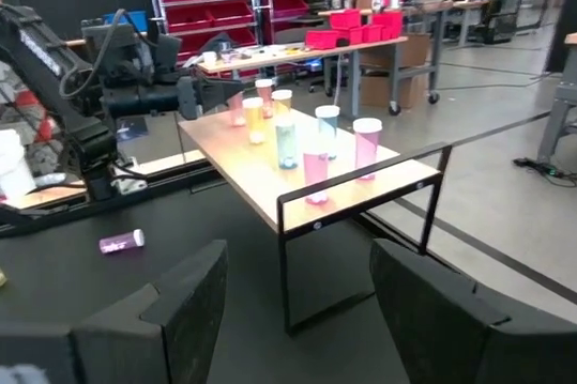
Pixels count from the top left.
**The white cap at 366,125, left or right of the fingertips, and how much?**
0.093 metres right.

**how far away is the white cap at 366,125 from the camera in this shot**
Roughly 0.354 metres from the viewpoint.

